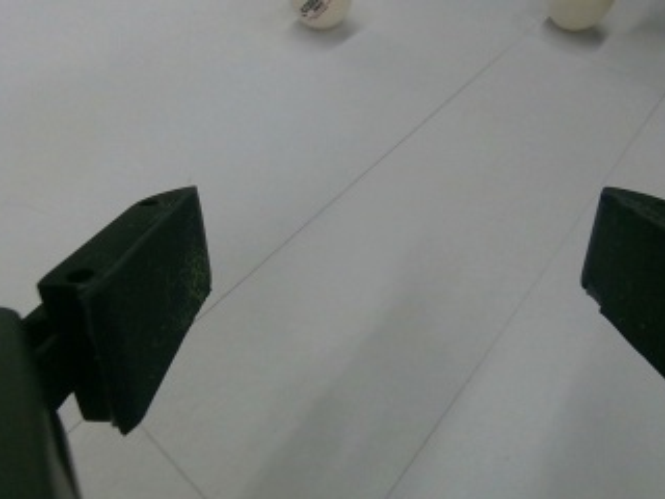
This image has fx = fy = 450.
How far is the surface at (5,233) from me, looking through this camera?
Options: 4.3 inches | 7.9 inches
7.9 inches
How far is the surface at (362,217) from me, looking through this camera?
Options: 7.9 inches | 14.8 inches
7.9 inches
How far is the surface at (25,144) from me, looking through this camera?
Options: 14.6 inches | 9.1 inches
9.1 inches
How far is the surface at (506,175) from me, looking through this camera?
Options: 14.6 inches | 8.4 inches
8.4 inches
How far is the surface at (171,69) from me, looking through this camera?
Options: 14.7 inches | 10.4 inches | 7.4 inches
10.4 inches
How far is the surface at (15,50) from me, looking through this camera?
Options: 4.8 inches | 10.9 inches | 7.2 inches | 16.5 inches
10.9 inches
